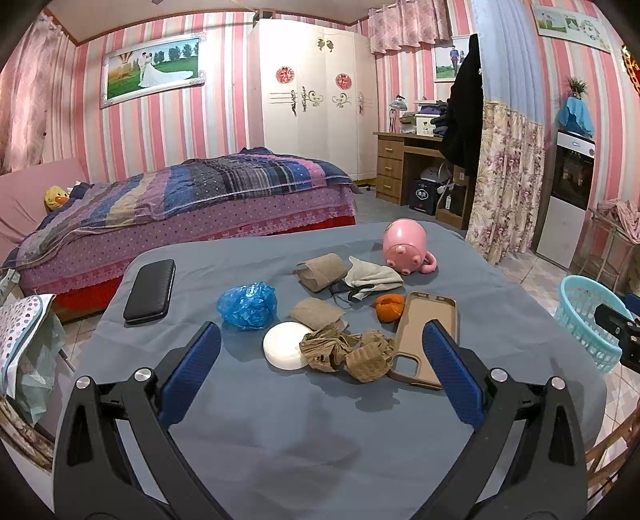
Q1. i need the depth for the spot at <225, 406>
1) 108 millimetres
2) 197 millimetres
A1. 2

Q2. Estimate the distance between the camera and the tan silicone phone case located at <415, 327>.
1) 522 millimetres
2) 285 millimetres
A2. 2

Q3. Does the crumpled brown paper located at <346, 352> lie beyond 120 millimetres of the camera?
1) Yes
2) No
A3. 1

